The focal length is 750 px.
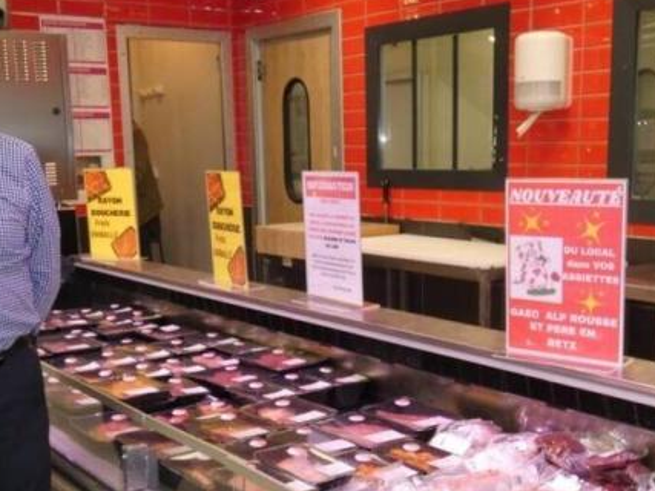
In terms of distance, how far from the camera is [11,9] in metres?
4.97

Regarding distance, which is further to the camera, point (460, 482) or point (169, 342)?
point (169, 342)

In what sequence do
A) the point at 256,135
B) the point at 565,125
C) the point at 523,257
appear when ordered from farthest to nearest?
the point at 256,135
the point at 565,125
the point at 523,257

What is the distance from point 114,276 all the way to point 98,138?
2587 millimetres

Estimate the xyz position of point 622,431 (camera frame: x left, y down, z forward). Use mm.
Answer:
(-583, 369, 1491)

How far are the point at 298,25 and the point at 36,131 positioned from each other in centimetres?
204

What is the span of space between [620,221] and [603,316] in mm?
191

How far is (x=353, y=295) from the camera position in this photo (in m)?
2.04

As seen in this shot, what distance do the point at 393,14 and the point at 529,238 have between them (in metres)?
3.62

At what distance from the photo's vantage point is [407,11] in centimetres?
468

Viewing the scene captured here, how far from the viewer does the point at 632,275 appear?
3380 millimetres

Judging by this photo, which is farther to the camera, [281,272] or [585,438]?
[281,272]

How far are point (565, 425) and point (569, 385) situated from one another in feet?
0.45

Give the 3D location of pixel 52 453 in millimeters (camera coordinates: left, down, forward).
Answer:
(800, 605, 2226)

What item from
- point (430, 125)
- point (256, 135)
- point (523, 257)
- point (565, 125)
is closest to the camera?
point (523, 257)

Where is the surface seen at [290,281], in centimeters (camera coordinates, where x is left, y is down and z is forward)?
(25, 24, 515)

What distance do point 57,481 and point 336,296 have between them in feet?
3.11

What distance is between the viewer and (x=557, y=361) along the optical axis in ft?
4.90

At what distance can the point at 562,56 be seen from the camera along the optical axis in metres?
3.73

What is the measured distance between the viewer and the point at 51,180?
4579mm

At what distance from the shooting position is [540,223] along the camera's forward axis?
1455 mm

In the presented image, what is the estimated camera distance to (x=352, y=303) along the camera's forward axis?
6.75 feet

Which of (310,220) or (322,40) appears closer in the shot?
(310,220)
